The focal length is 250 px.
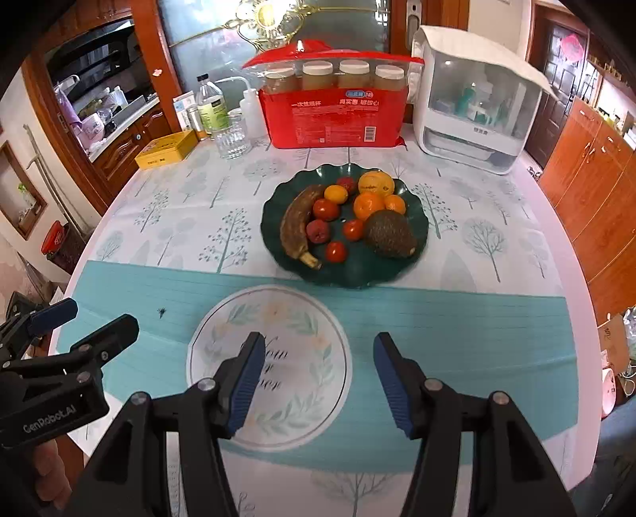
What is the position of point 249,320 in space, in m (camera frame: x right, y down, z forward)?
(-0.086, 0.058, 0.287)

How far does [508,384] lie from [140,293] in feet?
1.805

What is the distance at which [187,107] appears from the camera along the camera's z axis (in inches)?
20.09

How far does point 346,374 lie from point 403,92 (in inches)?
18.78

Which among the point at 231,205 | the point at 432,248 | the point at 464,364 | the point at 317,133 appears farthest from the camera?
the point at 317,133

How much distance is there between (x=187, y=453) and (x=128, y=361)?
337 millimetres

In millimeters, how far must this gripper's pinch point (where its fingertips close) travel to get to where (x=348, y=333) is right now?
151

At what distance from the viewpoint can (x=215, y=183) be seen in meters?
0.435

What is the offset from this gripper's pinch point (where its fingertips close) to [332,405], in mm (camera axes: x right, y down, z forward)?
(14, 104, 103)

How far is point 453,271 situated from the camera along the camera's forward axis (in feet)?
0.992

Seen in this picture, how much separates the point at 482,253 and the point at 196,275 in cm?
43.6

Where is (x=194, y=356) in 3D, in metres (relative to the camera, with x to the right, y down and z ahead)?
(-0.156, 0.104, 0.265)

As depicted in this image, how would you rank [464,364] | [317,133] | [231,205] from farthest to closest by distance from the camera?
[317,133], [231,205], [464,364]

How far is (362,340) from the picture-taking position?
0.876 feet

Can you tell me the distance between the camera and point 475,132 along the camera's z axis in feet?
1.119

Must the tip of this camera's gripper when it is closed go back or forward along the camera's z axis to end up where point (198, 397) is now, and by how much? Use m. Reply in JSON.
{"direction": "back", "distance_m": 0.063}

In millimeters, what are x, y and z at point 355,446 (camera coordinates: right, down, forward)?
(38, 182, 206)

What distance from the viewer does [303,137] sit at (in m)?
0.445

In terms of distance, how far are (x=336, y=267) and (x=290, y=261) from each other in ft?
0.187

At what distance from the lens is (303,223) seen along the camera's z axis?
0.321 metres

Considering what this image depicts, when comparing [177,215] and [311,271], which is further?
[177,215]

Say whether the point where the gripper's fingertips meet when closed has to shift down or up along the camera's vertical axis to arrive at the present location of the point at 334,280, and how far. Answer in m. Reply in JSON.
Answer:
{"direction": "up", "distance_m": 0.028}

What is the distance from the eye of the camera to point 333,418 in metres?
0.225

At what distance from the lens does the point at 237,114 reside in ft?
1.603

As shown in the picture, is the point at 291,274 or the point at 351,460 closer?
the point at 351,460

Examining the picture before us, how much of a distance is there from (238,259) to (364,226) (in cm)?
18.0

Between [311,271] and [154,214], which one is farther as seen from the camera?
[154,214]
